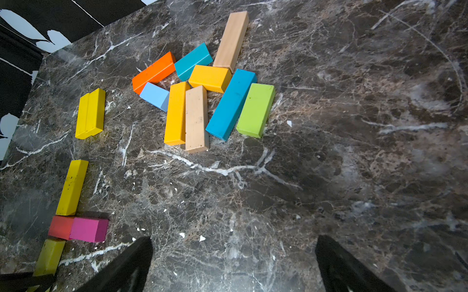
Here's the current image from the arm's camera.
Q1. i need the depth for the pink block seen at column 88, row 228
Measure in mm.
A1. 245 mm.

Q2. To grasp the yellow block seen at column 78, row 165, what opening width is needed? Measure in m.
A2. 0.032 m.

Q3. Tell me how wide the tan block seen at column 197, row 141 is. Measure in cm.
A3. 3.3 cm.

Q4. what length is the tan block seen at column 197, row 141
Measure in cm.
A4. 9.2 cm.

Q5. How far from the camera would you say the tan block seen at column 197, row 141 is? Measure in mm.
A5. 217 mm.

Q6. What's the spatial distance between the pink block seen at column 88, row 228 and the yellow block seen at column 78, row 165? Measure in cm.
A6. 11.4 cm.

